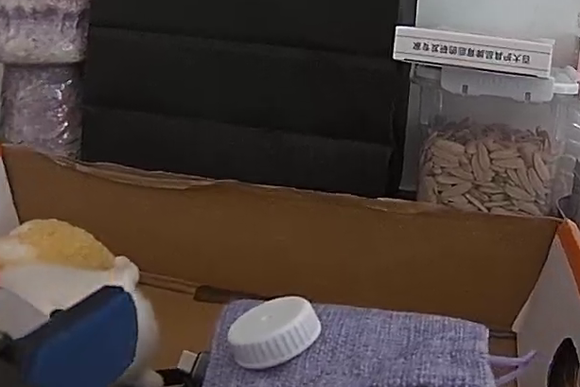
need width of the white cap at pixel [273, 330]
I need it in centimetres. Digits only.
2.9
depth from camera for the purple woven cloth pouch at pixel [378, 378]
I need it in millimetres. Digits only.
173
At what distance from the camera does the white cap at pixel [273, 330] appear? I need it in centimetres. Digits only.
20.7
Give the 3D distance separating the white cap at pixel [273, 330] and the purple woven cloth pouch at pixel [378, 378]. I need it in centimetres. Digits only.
4.6
